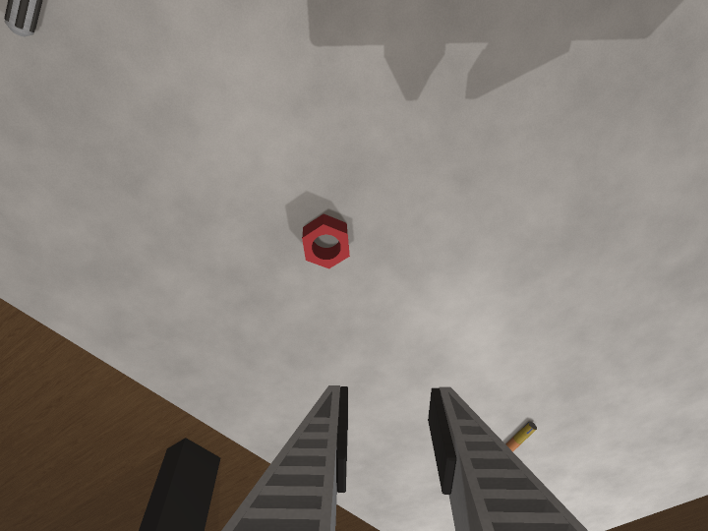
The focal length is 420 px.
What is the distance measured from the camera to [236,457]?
1678 mm

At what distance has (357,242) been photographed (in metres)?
0.314

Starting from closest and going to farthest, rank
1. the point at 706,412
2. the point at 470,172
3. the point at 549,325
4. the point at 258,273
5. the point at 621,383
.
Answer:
1. the point at 470,172
2. the point at 258,273
3. the point at 549,325
4. the point at 621,383
5. the point at 706,412

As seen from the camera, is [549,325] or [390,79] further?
[549,325]

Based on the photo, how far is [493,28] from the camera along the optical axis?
24.0cm

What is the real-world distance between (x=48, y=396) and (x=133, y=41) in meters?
1.614

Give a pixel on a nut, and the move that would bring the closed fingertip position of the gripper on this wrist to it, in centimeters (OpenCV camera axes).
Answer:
(322, 253), offset (-3.4, -5.0, 18.2)

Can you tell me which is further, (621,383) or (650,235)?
(621,383)

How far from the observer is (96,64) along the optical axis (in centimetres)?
23.9

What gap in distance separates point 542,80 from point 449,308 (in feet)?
0.601

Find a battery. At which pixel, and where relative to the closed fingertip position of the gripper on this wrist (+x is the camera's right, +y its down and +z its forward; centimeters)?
(521, 436), offset (17.0, 14.2, 32.2)

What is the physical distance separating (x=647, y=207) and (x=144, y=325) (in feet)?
1.336

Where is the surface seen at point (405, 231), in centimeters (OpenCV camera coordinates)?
(3.9, -2.5, 31.1)

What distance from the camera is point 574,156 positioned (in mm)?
286

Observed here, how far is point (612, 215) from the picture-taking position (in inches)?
12.33

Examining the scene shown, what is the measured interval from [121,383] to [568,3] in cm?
158.6

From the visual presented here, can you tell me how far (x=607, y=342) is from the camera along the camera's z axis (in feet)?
1.273

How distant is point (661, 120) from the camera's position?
275mm

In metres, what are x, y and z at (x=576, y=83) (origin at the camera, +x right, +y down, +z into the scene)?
(0.139, -0.114, 0.259)
